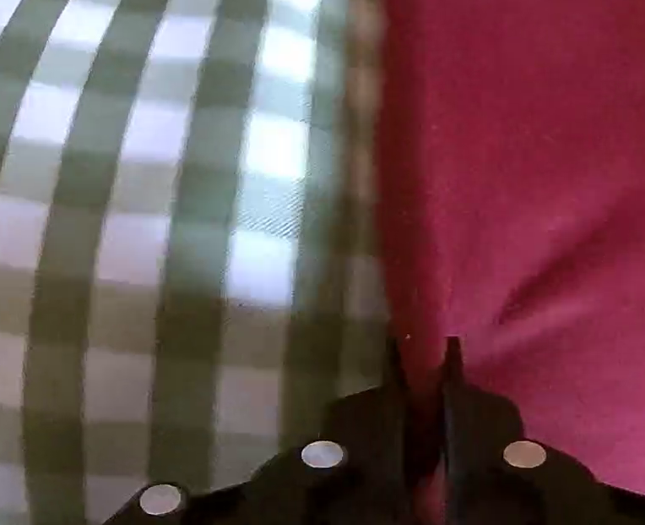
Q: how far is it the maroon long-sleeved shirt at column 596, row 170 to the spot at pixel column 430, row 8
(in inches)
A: 3.0
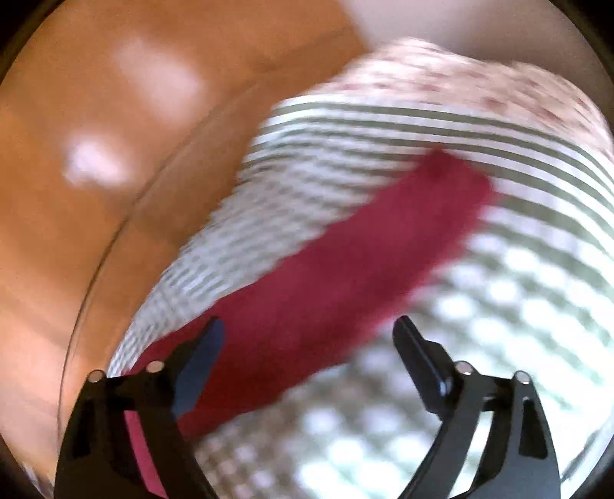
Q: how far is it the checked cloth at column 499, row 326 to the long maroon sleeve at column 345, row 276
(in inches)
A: 5.7
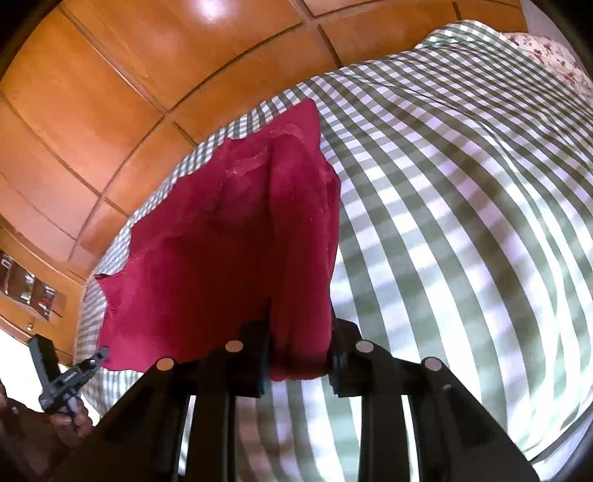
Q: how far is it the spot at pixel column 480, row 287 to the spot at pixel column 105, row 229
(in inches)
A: 39.6
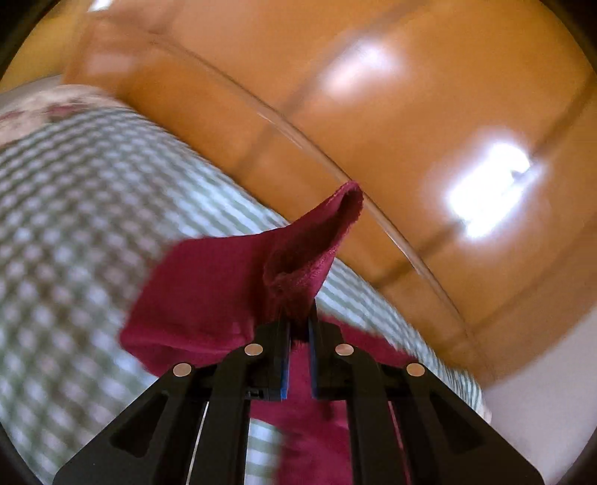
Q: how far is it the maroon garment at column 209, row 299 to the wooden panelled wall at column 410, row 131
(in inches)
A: 14.7
